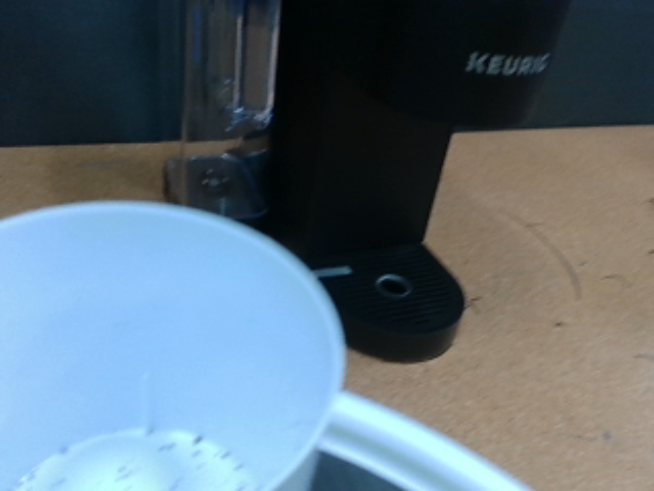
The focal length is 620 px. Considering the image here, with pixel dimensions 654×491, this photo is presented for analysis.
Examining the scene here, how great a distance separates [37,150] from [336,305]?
0.384 metres

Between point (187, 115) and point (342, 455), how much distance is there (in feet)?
1.192

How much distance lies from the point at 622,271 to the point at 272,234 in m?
0.354

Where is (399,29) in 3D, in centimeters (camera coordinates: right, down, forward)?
(3.5, -12.1, 35.5)

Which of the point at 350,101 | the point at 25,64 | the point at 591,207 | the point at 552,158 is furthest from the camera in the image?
the point at 552,158

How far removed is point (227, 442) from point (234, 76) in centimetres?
33.6

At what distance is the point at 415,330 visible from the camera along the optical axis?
1.528 feet

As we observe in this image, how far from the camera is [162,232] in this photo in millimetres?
130

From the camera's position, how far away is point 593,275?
620mm

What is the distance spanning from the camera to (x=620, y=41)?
2.849ft

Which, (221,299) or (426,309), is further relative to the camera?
(426,309)

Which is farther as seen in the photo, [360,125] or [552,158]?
[552,158]

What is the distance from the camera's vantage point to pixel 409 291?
1.655 ft

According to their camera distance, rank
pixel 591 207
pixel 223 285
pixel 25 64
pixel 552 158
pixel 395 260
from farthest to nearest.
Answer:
pixel 552 158 > pixel 591 207 > pixel 25 64 > pixel 395 260 > pixel 223 285

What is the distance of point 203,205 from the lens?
537 millimetres

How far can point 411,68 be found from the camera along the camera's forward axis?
358 millimetres

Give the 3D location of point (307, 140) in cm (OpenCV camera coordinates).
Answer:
(-2.3, -8.0, 47.9)

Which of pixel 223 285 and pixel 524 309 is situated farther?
pixel 524 309

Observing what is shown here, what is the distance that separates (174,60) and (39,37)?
0.637 ft

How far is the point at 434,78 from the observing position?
35.5 centimetres

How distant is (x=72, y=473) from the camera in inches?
5.97

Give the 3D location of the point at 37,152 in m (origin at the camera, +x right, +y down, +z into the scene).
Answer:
(-0.309, -0.095, 0.651)

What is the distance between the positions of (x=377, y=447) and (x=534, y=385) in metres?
0.329
